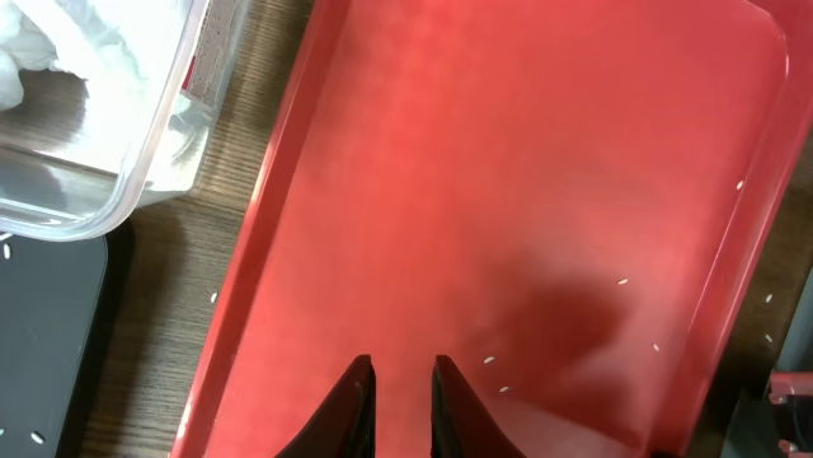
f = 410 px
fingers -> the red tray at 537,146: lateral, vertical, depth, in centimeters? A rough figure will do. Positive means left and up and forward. (-8, 1, 17)
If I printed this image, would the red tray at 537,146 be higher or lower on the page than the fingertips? higher
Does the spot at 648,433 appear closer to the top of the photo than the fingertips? no
